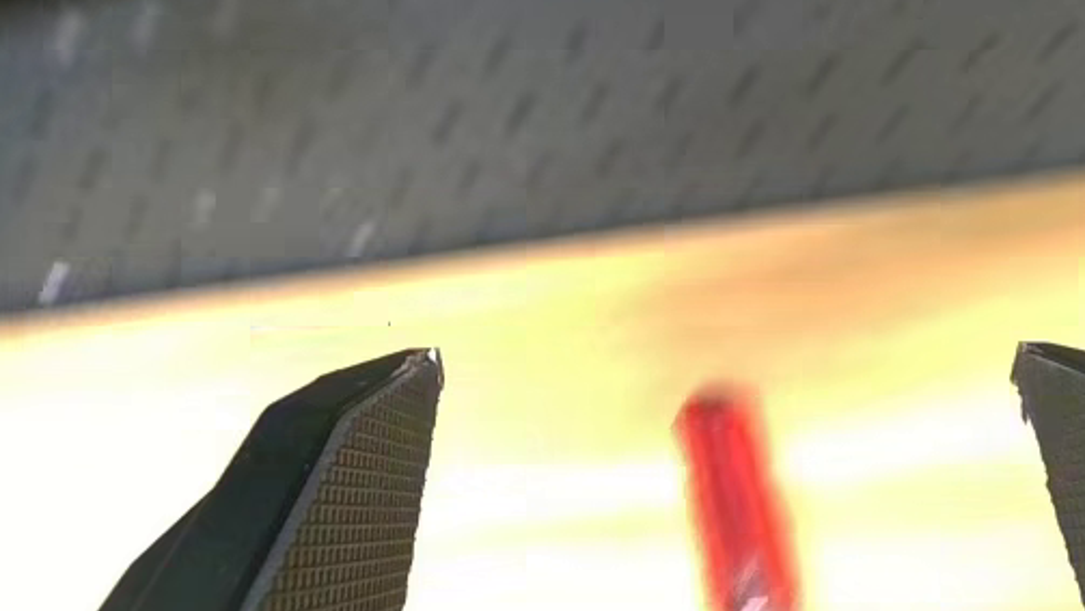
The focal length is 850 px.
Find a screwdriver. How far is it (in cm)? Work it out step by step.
Position in the image: (734, 495)
Endpoints: (710, 607), (796, 590)
Apparent span = √((796 - 710)² + (607 - 590)²) = 88 px
Actual span ≈ 2.3 cm
Distance = focal length × actual span / apparent span = 850 × 2.3 / 88 = 22.2 cm
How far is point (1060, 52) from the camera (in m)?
0.261
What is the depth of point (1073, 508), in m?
0.092
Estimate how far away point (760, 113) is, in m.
0.275
